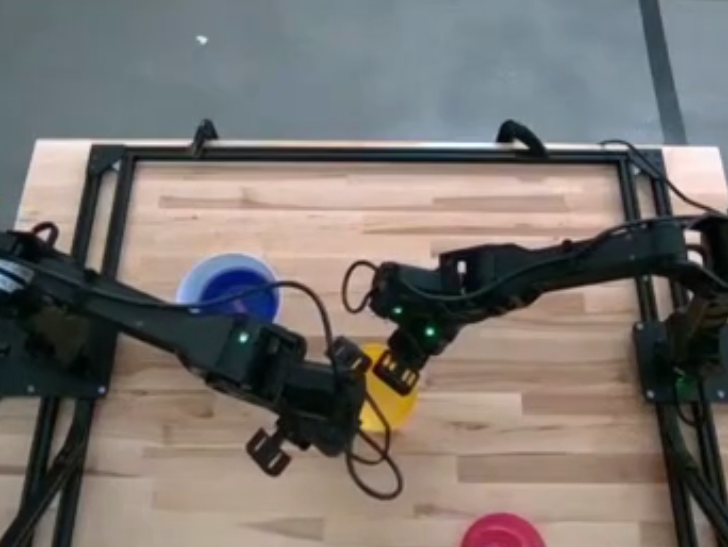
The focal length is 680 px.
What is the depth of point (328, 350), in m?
0.823
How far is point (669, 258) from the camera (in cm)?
66.7
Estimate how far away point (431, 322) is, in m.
0.840
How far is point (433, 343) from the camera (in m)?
0.869
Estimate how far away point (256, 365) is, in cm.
66.9
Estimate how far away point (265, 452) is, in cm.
79.1
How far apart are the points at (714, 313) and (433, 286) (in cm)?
33.6
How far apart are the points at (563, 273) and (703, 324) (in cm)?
24.6
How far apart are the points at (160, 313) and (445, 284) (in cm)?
31.8
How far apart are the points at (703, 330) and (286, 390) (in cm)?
53.4
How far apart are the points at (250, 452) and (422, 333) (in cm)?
25.5
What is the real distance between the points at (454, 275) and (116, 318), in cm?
36.9
